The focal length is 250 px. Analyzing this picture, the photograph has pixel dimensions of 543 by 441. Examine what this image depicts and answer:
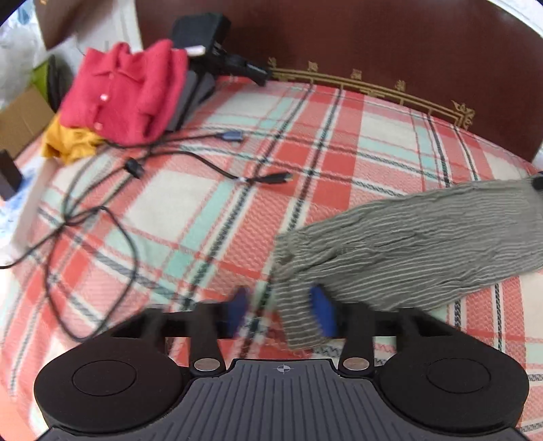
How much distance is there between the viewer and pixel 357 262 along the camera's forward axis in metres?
0.168

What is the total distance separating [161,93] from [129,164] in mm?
104

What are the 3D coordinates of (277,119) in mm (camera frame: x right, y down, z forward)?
(-6, -145, 302)

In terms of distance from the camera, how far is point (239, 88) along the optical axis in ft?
1.221

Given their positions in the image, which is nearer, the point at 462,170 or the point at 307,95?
the point at 462,170

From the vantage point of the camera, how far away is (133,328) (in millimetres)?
80

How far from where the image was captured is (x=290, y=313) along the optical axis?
0.504 feet

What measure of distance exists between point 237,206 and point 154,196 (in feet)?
0.295

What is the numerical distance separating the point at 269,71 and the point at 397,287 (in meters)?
0.342

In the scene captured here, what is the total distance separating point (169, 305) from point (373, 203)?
17.8 cm

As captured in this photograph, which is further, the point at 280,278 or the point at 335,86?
the point at 335,86

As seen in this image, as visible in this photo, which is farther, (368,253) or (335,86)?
(335,86)

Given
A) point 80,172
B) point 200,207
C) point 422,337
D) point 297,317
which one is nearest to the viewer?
point 422,337

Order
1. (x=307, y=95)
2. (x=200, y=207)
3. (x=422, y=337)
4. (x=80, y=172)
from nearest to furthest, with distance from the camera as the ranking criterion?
(x=422, y=337) → (x=200, y=207) → (x=80, y=172) → (x=307, y=95)

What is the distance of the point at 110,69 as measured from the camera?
0.801 feet

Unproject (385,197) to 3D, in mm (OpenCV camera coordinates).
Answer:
(98, -33, 224)

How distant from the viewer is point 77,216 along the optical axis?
0.214 metres

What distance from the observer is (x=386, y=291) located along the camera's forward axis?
6.32 inches

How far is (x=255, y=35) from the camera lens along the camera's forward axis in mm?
333

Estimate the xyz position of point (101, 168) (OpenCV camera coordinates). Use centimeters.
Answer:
(-23.4, -8.4, 26.0)

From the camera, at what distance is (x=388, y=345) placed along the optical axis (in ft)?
0.459

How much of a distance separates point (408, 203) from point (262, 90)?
0.966 ft

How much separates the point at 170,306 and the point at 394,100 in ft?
1.374
